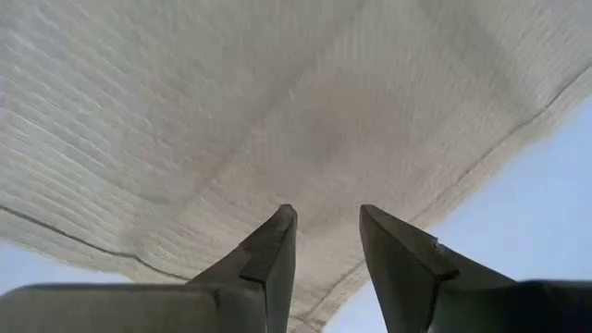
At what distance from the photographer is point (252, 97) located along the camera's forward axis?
4.22 inches

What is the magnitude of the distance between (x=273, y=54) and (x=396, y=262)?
0.075m

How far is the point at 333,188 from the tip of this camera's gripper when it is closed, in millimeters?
26

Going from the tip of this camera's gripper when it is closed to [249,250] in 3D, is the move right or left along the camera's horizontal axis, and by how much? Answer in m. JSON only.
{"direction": "left", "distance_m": 0.022}

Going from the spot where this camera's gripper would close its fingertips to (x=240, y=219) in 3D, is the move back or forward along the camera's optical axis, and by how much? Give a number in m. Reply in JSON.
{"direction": "forward", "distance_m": 0.024}

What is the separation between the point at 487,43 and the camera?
0.362 feet

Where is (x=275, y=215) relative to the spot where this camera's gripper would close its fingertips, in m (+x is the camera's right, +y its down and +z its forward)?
(-0.017, -0.005, -0.017)

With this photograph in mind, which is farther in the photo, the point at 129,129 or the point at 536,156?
the point at 536,156

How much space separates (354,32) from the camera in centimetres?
10.1

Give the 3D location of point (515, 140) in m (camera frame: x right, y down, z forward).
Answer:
(0.099, -0.013, 0.135)

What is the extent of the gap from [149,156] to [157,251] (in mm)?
45

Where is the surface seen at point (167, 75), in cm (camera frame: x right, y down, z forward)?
(-4.3, -3.1, 9.8)

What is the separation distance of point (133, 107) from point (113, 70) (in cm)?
1.3

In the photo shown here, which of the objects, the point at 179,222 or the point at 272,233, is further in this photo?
the point at 179,222

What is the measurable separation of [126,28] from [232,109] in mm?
40

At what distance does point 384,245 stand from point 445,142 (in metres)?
0.073

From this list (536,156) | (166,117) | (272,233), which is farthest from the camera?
(536,156)

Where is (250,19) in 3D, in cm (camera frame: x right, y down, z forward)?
(-1.5, -4.7, 9.4)

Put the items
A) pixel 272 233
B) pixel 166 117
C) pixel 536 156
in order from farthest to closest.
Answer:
pixel 536 156 → pixel 166 117 → pixel 272 233

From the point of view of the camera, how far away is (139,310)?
36 millimetres

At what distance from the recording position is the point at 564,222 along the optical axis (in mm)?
170

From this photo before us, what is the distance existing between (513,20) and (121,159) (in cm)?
15.3

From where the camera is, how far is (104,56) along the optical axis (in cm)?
9.3

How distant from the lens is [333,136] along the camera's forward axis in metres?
0.120

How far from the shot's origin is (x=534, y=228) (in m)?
0.168

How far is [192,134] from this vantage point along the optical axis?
0.364 feet

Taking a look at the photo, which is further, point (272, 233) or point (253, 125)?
point (253, 125)
